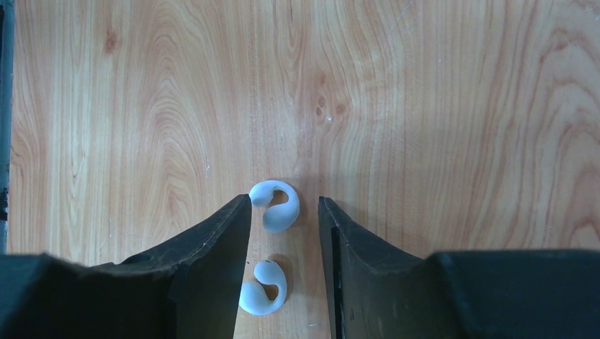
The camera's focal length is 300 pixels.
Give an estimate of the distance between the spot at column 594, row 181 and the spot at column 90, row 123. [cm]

Roughly 28.5 cm.

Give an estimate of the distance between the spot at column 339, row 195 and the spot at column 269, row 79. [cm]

Roughly 7.5 cm.

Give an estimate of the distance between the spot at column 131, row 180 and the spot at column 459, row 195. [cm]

Roughly 19.4 cm.

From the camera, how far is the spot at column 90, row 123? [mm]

Roughly 218 mm.

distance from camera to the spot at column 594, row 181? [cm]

Roughly 11.6 cm.

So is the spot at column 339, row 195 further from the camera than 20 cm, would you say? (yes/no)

No.

